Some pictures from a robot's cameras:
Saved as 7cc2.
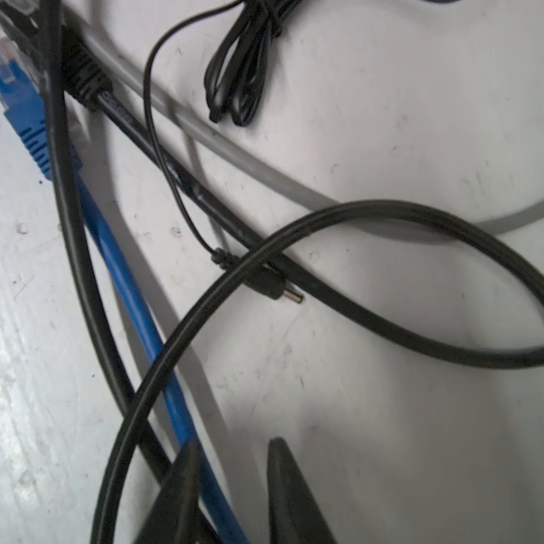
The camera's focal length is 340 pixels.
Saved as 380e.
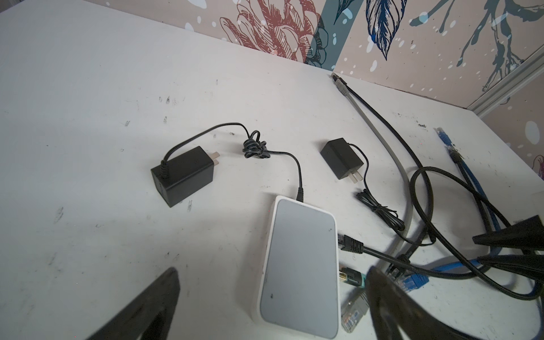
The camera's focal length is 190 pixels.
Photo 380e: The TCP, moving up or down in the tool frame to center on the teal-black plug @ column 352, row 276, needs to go 8.6 cm down.
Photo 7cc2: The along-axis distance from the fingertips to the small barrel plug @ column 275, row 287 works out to 3.8 cm.
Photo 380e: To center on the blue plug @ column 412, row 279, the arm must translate right.
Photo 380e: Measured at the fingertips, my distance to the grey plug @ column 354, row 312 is 13.7 cm.
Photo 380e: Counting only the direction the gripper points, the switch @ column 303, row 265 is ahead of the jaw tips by 5.2 cm.
